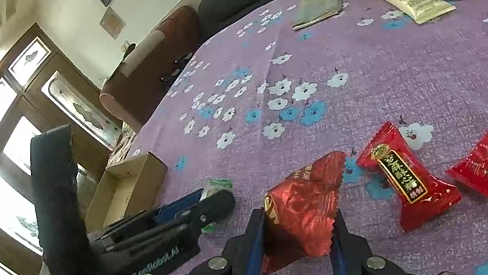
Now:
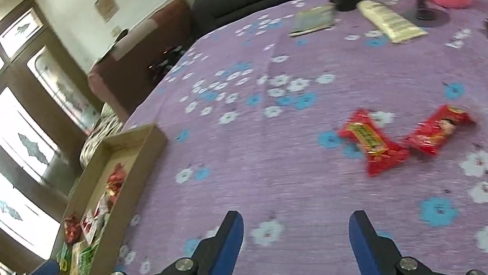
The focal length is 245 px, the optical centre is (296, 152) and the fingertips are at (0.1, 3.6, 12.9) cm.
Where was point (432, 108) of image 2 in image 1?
[485, 115]
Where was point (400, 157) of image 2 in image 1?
[450, 200]
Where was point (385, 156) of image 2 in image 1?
[428, 201]
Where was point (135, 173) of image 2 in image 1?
[133, 211]
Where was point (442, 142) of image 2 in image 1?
out of view
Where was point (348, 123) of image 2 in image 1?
[372, 144]
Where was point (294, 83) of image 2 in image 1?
[299, 90]
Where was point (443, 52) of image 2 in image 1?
[482, 30]
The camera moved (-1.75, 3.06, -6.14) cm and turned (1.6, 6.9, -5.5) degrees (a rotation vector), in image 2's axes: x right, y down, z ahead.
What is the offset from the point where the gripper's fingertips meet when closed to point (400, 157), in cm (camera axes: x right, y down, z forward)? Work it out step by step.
Match in image 1: (450, 200)
Lens distortion: too large to triangulate
Depth by eye ≈ 17.5 cm
Right of the camera ≈ 7.9 cm
Down from the camera ≈ 0.4 cm
Offset = (right, down, depth) − fingertips = (7.9, 0.4, 17.5) − (0.1, 3.6, 12.9) = (7.8, -3.2, 4.6) cm
Would closing now pinch that exact spot? no
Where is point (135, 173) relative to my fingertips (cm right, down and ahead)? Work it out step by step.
Match in image 1: (133, 211)
Lens distortion: too large to triangulate
Depth by eye ≈ 28.0 cm
Right of the camera ≈ -21.9 cm
Down from the camera ≈ 2.9 cm
Offset = (right, down, depth) − fingertips = (-21.9, 2.9, 28.0) − (0.1, 3.6, 12.9) = (-22.0, -0.7, 15.1) cm
Would closing now pinch that exact spot? no
